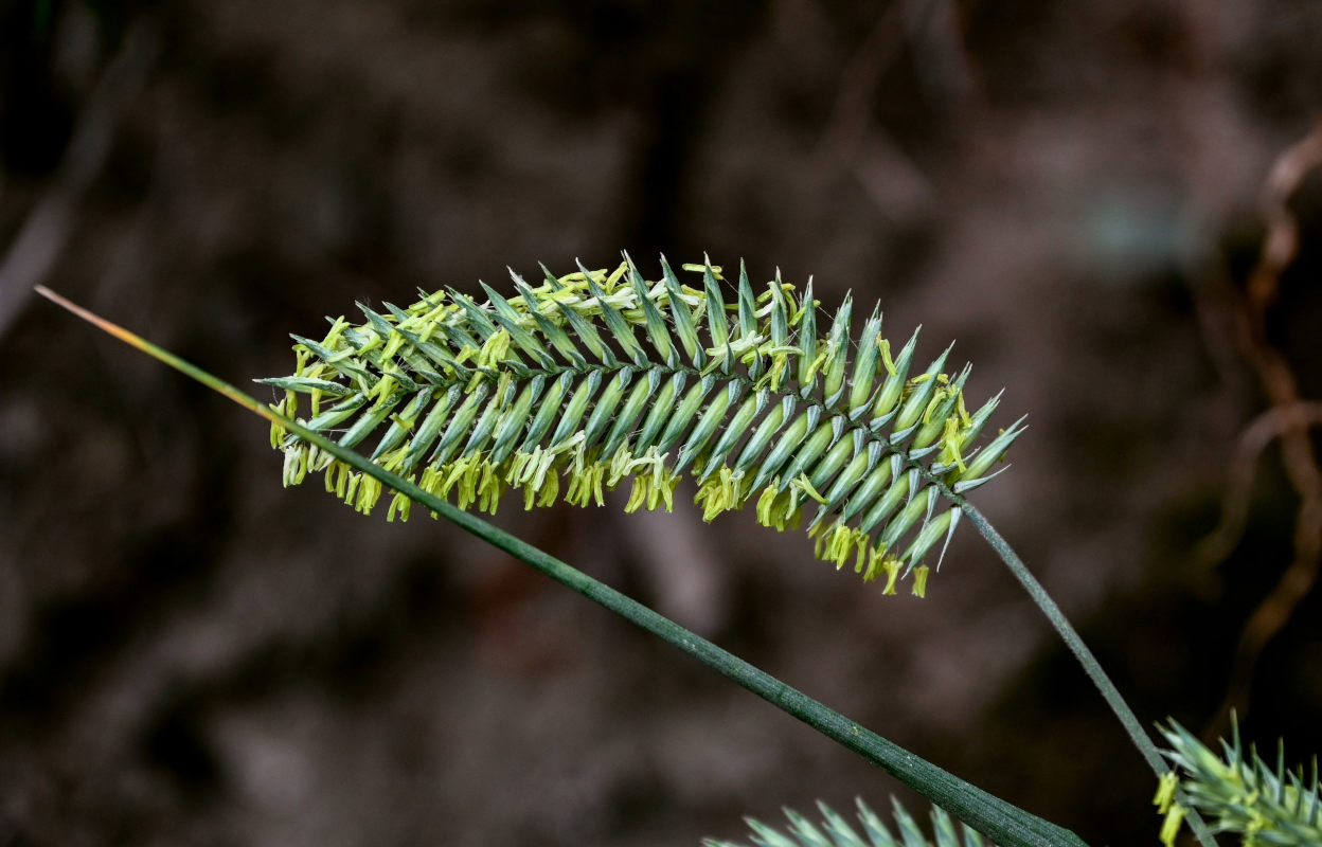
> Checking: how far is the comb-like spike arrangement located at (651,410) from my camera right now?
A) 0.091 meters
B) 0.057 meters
A)
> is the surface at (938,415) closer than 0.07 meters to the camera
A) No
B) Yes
A)
